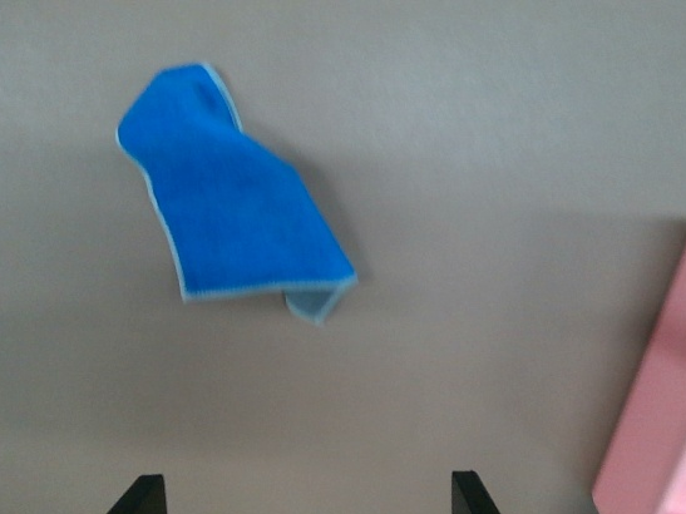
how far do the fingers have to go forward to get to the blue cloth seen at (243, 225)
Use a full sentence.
The axial distance from the jaws to the blue cloth seen at (243, 225) is 0.268 metres.

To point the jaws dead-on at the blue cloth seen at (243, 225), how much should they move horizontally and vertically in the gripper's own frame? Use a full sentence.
To center the blue cloth seen at (243, 225) on the tool axis, the gripper moves 0.072 metres left and 0.097 metres up.

